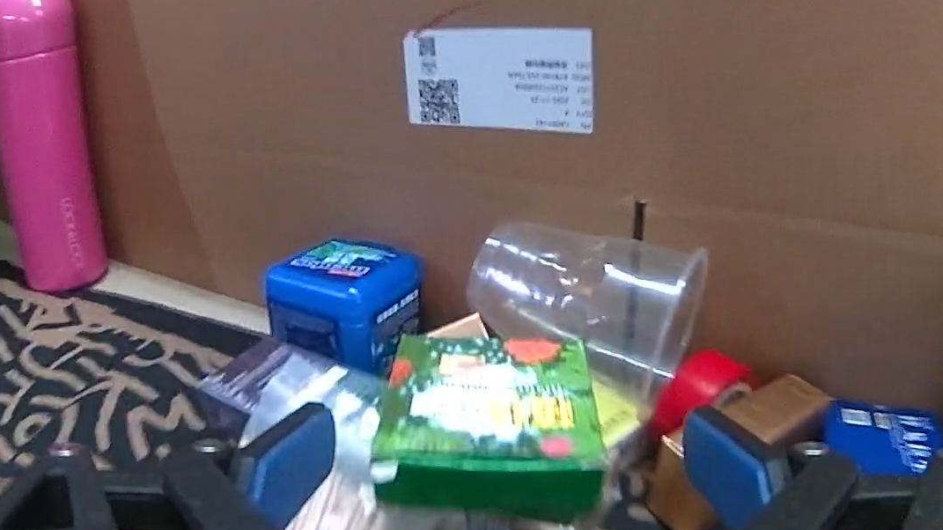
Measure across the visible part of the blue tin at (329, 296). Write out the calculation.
Actual size ~ 7.3 cm
Edge pixels: (263, 280), (419, 319)
Size in pixels = sqrt((419 - 263)**2 + (319 - 280)**2) = 161 px
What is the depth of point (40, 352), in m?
0.287
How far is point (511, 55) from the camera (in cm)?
24.2
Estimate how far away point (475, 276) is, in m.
0.239
